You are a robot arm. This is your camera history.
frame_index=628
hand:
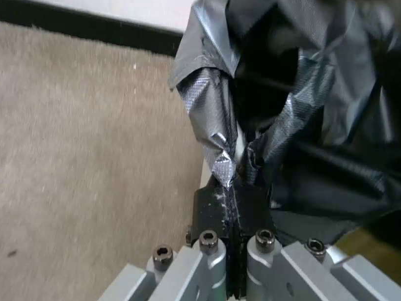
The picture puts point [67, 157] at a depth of 43.5 cm.
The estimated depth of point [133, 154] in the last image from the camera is 45.9 cm.
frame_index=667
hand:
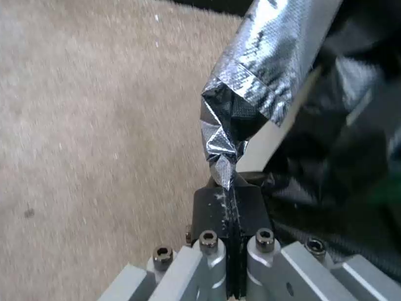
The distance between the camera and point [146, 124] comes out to 40.4 cm.
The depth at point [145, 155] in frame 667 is 38.2 cm.
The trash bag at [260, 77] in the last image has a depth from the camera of 13.0 cm.
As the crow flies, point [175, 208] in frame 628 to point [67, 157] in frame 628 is 20.8 cm.
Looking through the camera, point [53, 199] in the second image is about 33.8 cm away.
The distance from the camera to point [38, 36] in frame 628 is 55.6 cm.
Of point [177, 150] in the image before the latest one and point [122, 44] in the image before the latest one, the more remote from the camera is point [122, 44] in the image before the latest one.
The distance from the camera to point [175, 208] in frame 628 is 42.4 cm.
